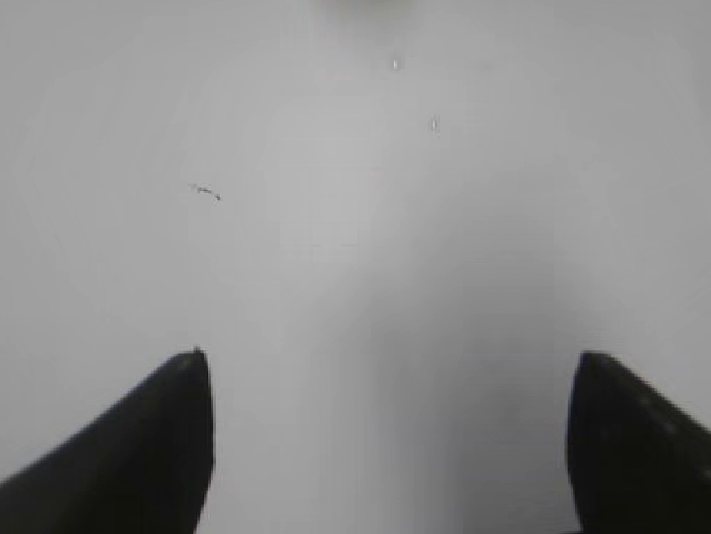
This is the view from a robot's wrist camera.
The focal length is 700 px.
Assess if pixel (618,150) is at a larger distance from the camera than pixel (637,519). Yes or no?
yes
How far from the camera would you say pixel (320,361) is? Tell me briefly.
Measured from the camera, pixel (320,361) is 34.6 centimetres away.
Looking at this photo, what's the depth of pixel (247,230)? Tell me briefly.
From the viewpoint of this photo, pixel (247,230) is 34.8 centimetres away.
Give the depth of pixel (683,113) relative to the camera. Tell me briefly.
In camera coordinates, pixel (683,113) has a depth of 32.1 centimetres.
What's the 3D distance pixel (618,150) to pixel (36,353)? Tell me briefly.
The distance from pixel (618,150) to pixel (36,353) is 30.2 centimetres.
What's the depth of pixel (36,353) in this frame? Tell me briefly.
Pixel (36,353) lies at roughly 36.2 centimetres from the camera.
What's the straight distance from pixel (683,113) over to pixel (247,230)? Tell me briefly.
The actual distance between pixel (683,113) and pixel (247,230) is close to 21.5 centimetres.
